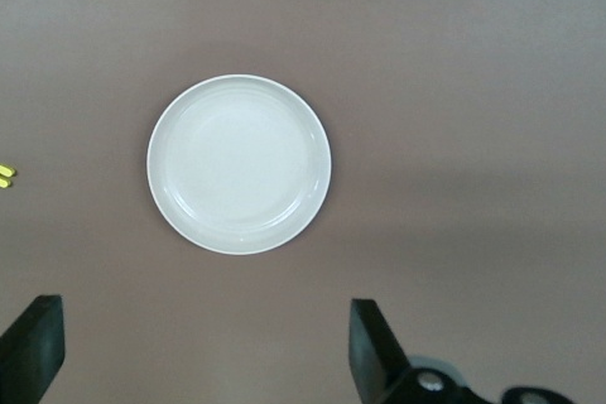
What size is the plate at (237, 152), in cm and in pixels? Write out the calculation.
Real size ≈ 19.9 cm
Edge pixels: (147, 164), (330, 164)
Size in the image = 330 - 147 = 183 px
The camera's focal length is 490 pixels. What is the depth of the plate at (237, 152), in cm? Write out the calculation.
Distance from the camera = focal length × real size / size in the image = 490 × 19.9 / 183 = 53.3 cm
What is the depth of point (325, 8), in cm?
52.3
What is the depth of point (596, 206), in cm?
54.5
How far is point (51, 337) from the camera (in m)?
0.14
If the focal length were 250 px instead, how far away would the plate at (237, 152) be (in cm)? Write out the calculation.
Distance from the camera = focal length × real size / size in the image = 250 × 19.9 / 183 = 27.2 cm
